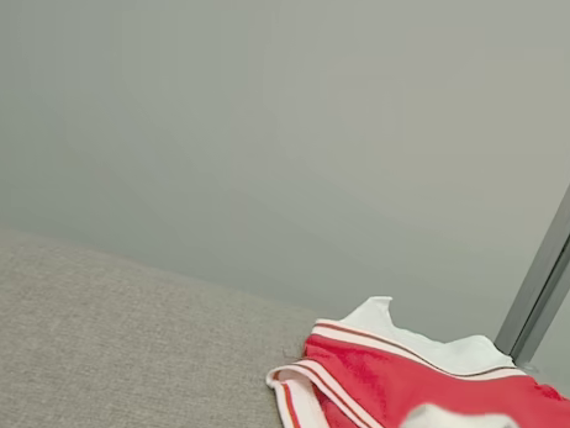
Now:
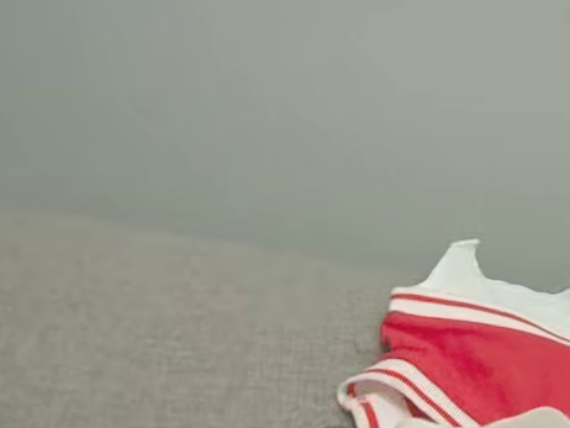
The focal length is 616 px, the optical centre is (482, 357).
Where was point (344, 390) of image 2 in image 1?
[271, 375]
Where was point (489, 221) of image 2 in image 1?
[412, 289]
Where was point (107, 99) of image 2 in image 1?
[105, 158]
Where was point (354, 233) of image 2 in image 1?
[297, 288]
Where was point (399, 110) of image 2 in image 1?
[345, 194]
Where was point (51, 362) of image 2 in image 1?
[71, 335]
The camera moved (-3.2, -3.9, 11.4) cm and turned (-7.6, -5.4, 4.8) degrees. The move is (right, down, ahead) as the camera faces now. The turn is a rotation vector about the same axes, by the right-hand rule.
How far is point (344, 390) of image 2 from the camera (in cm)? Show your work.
Same point in image 1: (271, 375)
Lens distortion: small
With the camera's turn undone = (271, 375) rotated by (7.6, 5.4, -4.8) degrees = (332, 309)
Disparity in y = 309 - 390 = -81 px
Pixels from centre = 309 - 357 = -48 px
Depth = (focal length × move down - pixels from centre × move ahead) / disparity = (616 × (-3.9) - (-48) × 11.4) / (-81) = (-2402.4 - (-547.2)) / (-81) = -1855.2 / (-81) = 22.9 cm
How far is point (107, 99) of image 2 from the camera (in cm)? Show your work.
Same point in image 1: (105, 158)
Lens distortion: too large to triangulate
Estimated depth ≈ 48.7 cm
